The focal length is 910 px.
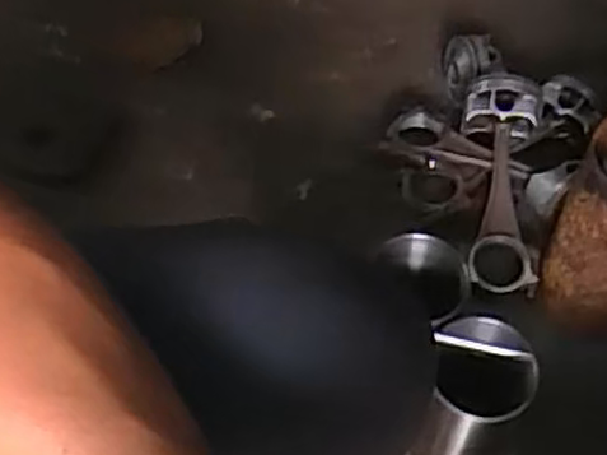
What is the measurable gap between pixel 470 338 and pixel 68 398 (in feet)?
1.261

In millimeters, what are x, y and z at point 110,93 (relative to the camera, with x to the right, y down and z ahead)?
(-209, -145, 983)

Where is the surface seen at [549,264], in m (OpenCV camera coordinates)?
(0.208, 0.031, 0.771)

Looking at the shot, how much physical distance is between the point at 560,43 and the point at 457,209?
0.273 meters

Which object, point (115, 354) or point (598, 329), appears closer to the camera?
point (115, 354)

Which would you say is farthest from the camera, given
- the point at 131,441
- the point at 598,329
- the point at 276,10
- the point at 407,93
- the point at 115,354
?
the point at 276,10

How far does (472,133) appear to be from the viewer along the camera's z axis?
0.862 metres

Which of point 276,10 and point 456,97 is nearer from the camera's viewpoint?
point 456,97

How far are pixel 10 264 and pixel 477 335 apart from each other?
1.311ft

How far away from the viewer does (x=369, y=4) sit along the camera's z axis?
3.333 ft

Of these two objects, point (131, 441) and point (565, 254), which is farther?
point (565, 254)

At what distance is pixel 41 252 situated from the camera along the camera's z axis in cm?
30.3

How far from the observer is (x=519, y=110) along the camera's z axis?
0.829 m

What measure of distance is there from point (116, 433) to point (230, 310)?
0.257 ft

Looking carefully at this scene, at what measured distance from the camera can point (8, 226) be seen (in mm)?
305

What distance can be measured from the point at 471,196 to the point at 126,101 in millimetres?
385

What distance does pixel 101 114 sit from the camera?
0.986 metres

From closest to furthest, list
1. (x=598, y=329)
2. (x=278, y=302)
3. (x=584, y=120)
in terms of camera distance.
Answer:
(x=278, y=302) < (x=598, y=329) < (x=584, y=120)

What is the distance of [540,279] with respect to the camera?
2.572ft

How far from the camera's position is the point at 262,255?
0.354 metres

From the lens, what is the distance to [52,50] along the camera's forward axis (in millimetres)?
1005

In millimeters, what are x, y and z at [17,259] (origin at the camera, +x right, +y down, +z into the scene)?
(-93, 10, 297)

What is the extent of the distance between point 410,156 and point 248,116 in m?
0.181
